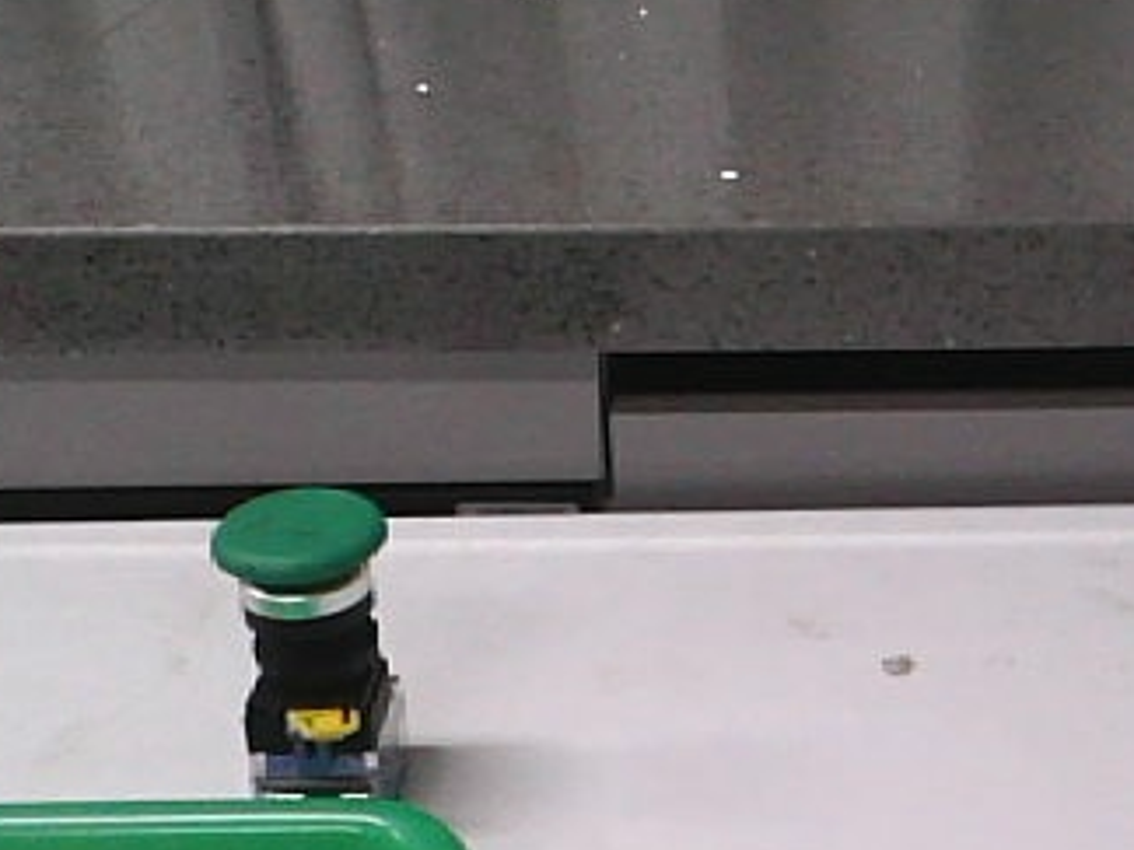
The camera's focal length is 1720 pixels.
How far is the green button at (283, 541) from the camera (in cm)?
37.3
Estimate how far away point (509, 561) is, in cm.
53.2
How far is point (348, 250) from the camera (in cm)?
50.5
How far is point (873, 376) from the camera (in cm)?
55.5
